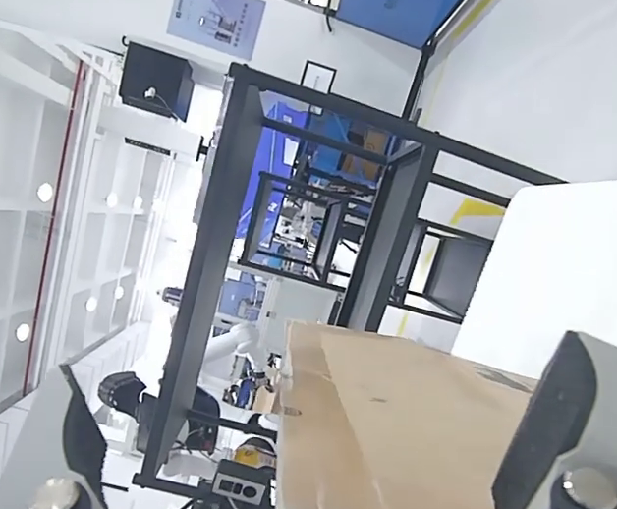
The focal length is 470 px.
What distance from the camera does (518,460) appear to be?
82mm

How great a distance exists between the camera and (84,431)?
9.6 centimetres

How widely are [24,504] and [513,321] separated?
0.581 metres

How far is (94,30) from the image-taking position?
352.4cm

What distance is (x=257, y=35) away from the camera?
3319 millimetres

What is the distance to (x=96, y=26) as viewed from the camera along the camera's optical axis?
11.525 feet

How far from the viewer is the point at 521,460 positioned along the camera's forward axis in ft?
0.267

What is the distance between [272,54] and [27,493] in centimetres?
349.9

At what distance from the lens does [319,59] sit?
3.315 m

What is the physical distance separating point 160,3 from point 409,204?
3258mm

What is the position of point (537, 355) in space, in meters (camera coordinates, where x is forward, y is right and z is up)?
(0.496, 0.252, -0.113)

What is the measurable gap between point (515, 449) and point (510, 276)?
0.585 m

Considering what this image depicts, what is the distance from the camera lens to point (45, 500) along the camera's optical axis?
74mm

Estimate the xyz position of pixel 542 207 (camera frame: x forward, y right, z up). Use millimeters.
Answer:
(589, 296, 56)

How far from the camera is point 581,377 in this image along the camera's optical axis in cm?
7.9

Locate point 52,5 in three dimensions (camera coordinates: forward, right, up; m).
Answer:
(3.503, -1.754, 1.696)
